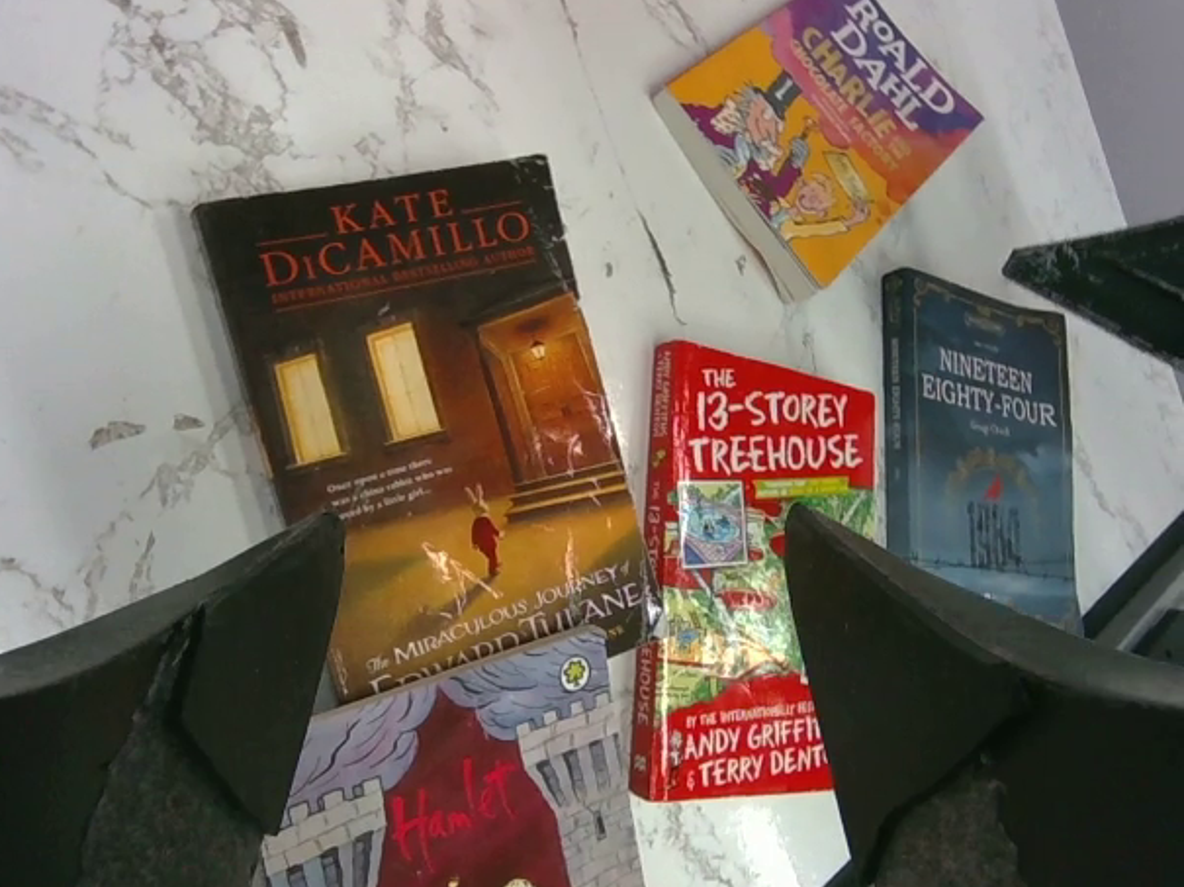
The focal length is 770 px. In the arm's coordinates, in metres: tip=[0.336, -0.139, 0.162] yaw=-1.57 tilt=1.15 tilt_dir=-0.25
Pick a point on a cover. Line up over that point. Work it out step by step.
Cover: pixel (415, 359)
Where the gripper would land: (375, 555)
Gap right in the picture ≈ 0.009 m
Gap up in the picture ≈ 0.070 m
Picture right, in the arm's axes = (cos(yaw), sin(yaw)) = (cos(-1.57), sin(-1.57)) = (0.001, -1.000)
Picture up, in the arm's axes = (-sin(yaw), cos(yaw)) = (1.000, 0.001)
Move = gap right × picture right + gap up × picture up = 0.009 × (0.001, -1.000) + 0.070 × (1.000, 0.001) = (0.070, -0.009) m
New position = tip + move = (0.336, -0.139) + (0.070, -0.009) = (0.406, -0.148) m
Length of the move = √(0.070² + (-0.009)²) = 0.071 m
Lined up to begin with (within 0.02 m)? 0.071 ≥ 0.02, so no
